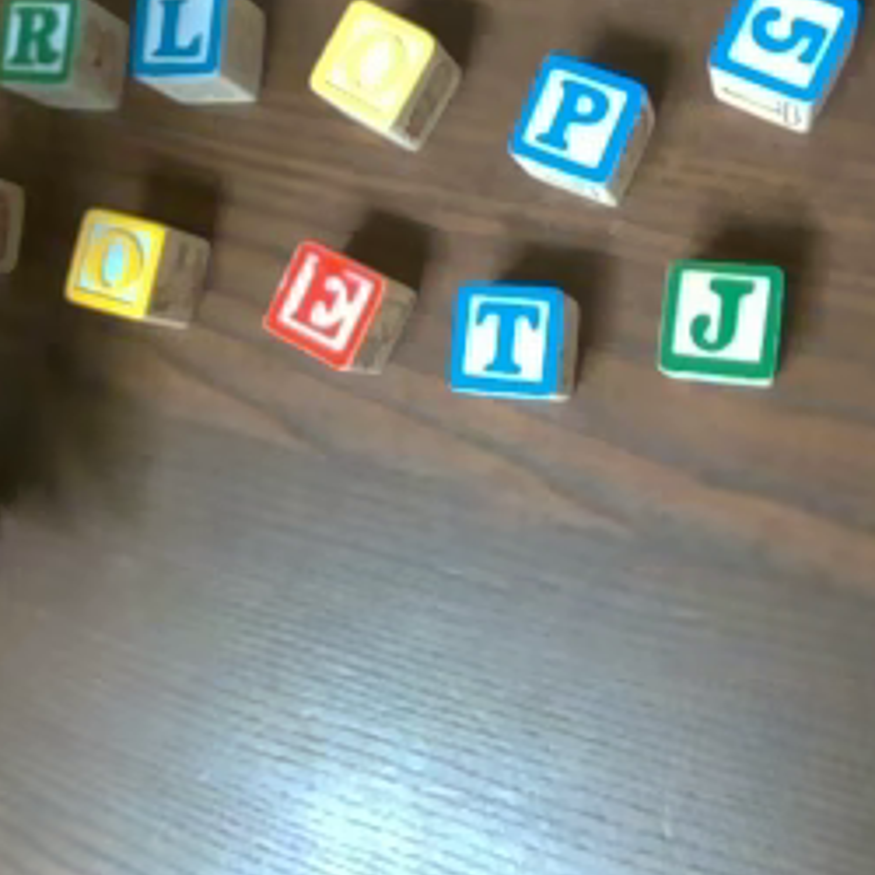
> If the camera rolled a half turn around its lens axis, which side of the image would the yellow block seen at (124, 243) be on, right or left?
right
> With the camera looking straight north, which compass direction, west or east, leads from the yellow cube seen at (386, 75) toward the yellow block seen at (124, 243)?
west
